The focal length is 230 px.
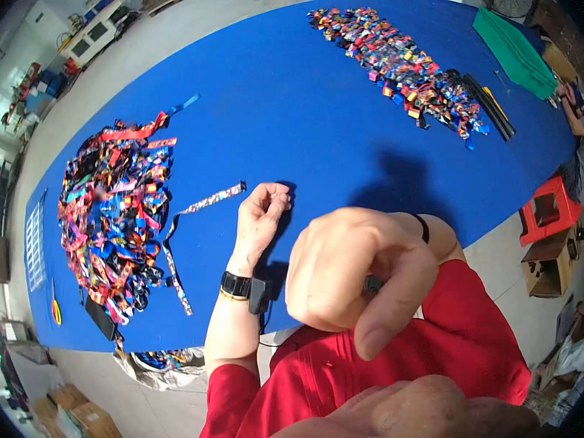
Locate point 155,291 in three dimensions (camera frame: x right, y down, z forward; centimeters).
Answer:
(-32.1, 17.5, 43.8)

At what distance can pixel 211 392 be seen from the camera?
10.50 inches

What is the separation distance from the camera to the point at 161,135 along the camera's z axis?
1.745 feet

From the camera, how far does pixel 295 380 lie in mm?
240

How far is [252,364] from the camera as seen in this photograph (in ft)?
1.19

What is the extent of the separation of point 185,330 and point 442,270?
1.693 feet

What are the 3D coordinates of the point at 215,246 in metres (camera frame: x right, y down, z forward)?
(-0.156, 0.057, 0.442)

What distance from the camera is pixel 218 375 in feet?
0.99

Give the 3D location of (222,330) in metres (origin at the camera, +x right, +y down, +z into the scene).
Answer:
(-0.122, 0.199, 0.352)

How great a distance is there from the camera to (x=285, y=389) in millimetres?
230

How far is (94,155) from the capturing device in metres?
0.47

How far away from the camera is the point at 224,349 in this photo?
0.34 metres

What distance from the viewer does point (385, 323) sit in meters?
0.09
